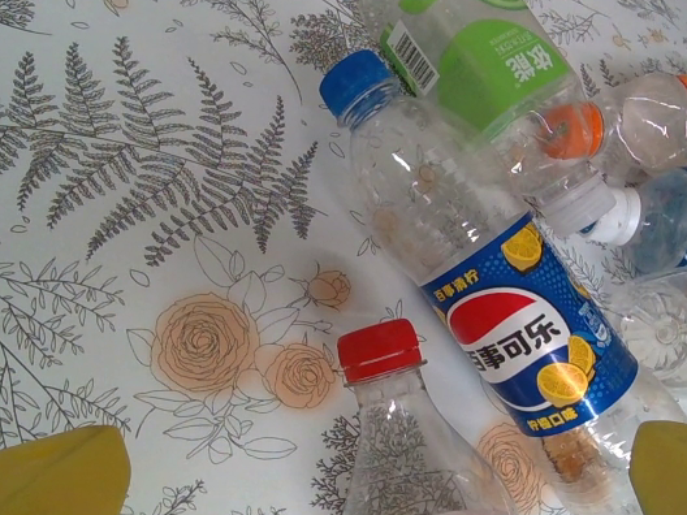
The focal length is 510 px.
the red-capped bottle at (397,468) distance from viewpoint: 17 centimetres
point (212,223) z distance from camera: 22 centimetres
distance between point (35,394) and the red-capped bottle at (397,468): 13 centimetres
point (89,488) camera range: 8 centimetres
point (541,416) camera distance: 19 centimetres
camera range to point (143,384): 19 centimetres
